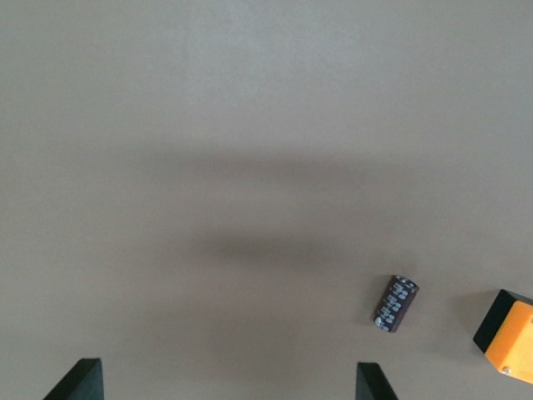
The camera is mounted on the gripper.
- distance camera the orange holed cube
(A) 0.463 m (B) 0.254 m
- A
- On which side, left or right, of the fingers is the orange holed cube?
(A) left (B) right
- B
